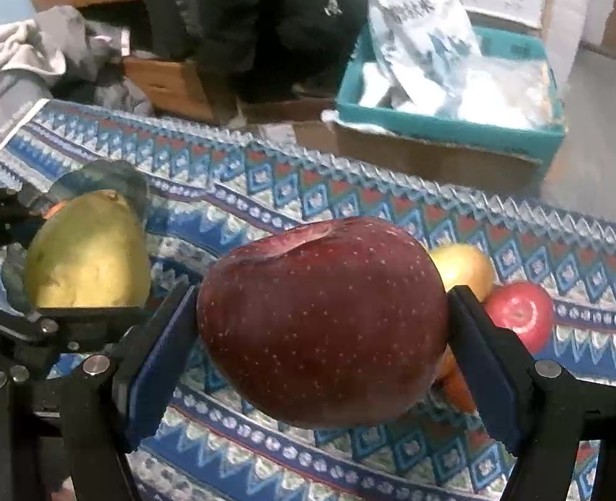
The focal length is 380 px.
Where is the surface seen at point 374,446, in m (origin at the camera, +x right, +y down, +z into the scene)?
(0.054, 0.170, 0.296)

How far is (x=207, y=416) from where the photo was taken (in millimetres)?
317

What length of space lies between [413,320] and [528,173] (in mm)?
546

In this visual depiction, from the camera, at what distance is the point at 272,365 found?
0.094 meters

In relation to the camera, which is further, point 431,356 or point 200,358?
point 200,358

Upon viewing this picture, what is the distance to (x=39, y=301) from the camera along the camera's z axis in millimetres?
135

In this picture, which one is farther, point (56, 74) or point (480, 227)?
point (56, 74)

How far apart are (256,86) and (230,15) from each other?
0.353m

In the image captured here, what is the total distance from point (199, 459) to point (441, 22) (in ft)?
2.267

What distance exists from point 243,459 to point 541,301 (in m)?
0.282

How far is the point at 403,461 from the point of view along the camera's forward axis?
0.931 feet

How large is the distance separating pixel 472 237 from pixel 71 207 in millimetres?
353

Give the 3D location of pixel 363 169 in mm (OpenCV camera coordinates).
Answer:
(61, -89, 416)

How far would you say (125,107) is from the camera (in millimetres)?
986

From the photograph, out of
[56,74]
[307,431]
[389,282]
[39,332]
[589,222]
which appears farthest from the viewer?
[56,74]

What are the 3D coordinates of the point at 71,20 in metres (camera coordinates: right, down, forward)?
(-0.660, -0.590, 0.751)

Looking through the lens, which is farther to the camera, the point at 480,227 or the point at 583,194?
the point at 583,194

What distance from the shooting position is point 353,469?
284mm

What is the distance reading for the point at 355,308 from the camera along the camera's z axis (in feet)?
0.296

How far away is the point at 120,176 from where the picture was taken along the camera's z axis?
0.441 metres

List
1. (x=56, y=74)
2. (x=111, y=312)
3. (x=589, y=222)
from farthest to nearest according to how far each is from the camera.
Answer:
(x=56, y=74) > (x=589, y=222) > (x=111, y=312)

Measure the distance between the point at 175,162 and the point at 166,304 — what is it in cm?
43.0

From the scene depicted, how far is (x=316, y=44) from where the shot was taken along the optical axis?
2.108 feet
